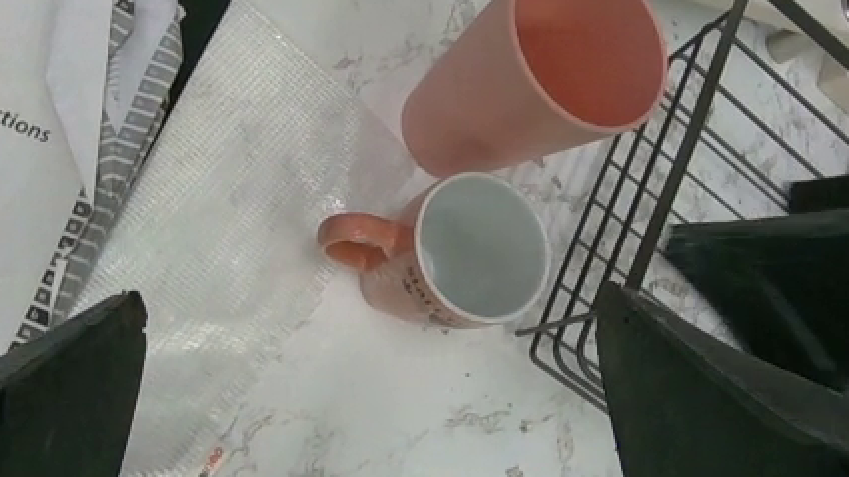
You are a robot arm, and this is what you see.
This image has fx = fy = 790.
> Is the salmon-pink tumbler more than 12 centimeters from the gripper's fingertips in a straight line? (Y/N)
Y
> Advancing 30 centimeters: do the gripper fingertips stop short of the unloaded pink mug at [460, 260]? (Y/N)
N
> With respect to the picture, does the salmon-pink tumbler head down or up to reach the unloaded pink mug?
Down
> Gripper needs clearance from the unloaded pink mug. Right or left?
Left
